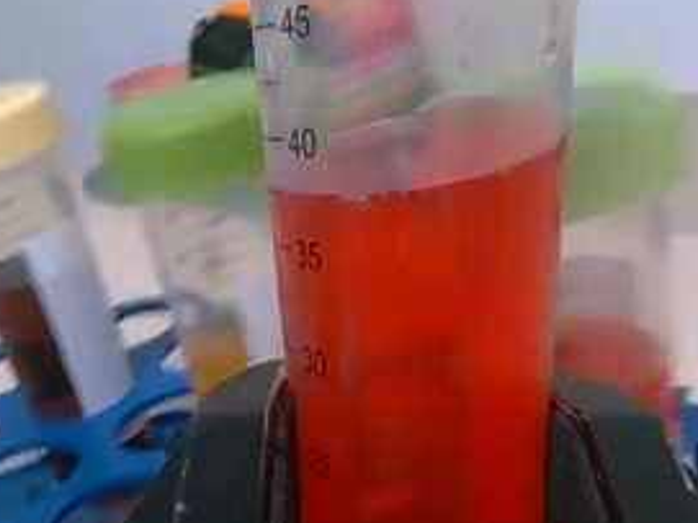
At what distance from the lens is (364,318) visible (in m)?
0.084

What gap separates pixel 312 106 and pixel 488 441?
1.23 inches

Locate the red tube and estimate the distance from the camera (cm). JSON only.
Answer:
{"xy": [421, 343], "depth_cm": 8.3}

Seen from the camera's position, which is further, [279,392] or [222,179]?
[222,179]

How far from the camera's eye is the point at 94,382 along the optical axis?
0.239 m

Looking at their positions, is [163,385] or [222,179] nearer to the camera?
[222,179]

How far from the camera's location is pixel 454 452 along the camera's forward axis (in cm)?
8.5

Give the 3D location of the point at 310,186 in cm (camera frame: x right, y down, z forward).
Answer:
(-0.3, -0.6, 8.3)

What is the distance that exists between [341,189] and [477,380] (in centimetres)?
1.9

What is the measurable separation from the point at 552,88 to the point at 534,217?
0.033 ft

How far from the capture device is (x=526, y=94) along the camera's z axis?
0.081 m

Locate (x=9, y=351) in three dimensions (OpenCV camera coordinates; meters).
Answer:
(-0.080, 0.021, 0.238)

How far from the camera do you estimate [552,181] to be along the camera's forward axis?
0.087 meters

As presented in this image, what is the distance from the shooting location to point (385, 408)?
8.5 cm

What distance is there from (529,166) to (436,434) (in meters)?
0.023

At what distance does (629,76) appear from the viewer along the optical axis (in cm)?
12.8

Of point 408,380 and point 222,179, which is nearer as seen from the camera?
point 408,380

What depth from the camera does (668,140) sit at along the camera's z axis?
0.118m
